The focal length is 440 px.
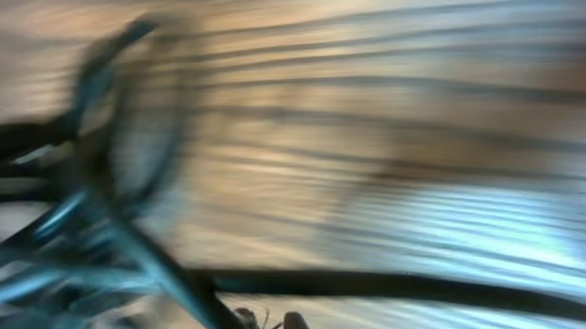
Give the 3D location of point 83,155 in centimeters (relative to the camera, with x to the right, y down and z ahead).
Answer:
(-7.7, -0.3, 15.7)

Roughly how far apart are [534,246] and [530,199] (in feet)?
0.04

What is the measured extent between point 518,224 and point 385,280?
0.04 m

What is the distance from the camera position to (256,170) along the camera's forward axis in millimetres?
128

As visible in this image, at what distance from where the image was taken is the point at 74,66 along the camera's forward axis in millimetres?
152

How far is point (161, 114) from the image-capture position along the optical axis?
0.14 meters

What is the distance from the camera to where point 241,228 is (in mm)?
144

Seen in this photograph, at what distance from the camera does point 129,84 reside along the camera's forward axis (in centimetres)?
13.9

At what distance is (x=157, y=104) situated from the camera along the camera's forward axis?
0.449 ft

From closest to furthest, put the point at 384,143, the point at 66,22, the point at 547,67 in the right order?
the point at 547,67
the point at 384,143
the point at 66,22

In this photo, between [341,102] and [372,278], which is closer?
[341,102]

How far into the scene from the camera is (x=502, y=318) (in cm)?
10.6

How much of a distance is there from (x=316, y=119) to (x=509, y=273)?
0.188 ft

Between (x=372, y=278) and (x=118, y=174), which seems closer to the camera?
(x=372, y=278)

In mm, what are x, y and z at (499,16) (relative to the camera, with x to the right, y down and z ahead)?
(37, -26, 79)

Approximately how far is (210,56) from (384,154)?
2.10 inches

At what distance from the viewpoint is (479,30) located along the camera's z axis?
8.1 centimetres

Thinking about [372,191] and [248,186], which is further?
[248,186]

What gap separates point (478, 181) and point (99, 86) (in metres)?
0.12

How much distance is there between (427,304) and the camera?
0.383ft

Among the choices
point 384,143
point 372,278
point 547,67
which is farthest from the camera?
point 372,278

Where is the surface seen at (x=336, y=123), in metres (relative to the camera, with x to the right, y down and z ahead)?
(0.011, -0.010, 0.106)
